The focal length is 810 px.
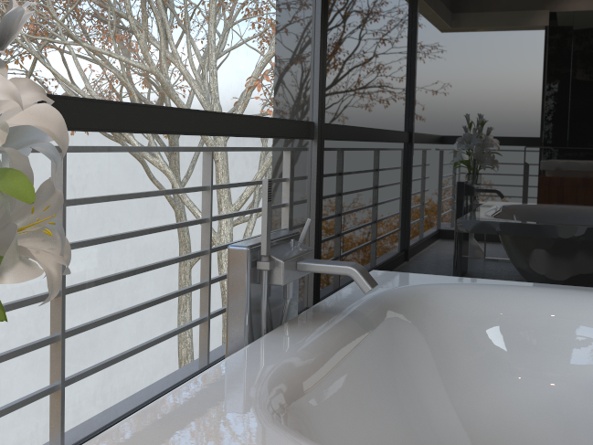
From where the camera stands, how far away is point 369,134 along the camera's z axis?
4205 millimetres

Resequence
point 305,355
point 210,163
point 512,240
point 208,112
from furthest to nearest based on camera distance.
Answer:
point 210,163 → point 512,240 → point 208,112 → point 305,355

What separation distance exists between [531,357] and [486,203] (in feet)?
4.86

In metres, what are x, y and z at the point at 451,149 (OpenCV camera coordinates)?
(0.77, -0.37, 4.08)

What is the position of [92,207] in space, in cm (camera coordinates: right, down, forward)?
(-81, -6, 320)

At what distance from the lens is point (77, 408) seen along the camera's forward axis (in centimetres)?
308

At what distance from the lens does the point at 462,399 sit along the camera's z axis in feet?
8.49

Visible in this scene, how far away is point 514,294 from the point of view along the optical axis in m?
2.75

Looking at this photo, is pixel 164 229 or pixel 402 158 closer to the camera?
pixel 402 158

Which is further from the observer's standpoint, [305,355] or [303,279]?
[303,279]

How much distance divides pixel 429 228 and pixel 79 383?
1923mm

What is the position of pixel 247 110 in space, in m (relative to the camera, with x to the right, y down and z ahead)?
(-0.29, -0.65, 4.67)

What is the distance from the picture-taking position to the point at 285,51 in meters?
7.24

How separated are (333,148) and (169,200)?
43.7ft

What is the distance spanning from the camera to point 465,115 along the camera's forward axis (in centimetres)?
404

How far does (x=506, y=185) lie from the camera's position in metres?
4.01

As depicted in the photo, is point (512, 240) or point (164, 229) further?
point (164, 229)

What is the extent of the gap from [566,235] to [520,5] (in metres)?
1.13

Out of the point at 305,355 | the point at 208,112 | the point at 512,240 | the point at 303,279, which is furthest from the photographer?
the point at 303,279

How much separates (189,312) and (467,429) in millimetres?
15229

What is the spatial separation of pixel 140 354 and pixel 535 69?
228cm

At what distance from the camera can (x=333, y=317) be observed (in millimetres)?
2198

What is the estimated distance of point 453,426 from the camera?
8.21 ft
